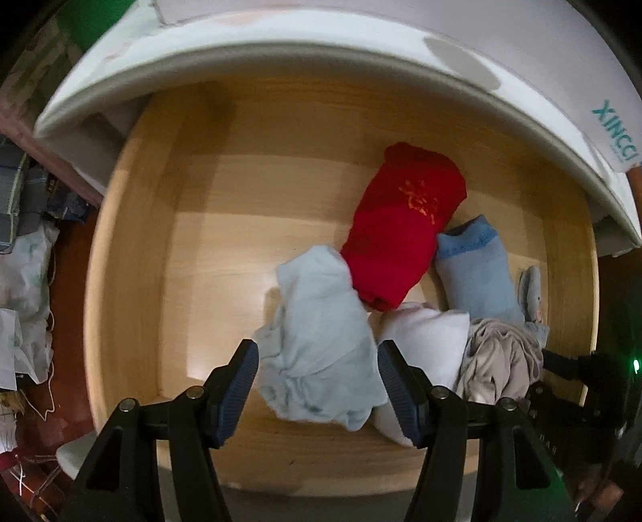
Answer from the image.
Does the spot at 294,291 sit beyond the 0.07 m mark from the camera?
Yes
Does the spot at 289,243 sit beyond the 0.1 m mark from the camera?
Yes
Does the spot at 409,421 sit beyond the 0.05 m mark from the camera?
Yes
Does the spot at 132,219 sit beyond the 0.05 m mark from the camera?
Yes
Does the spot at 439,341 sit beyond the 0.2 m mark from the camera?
No
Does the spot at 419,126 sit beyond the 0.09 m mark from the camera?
Yes
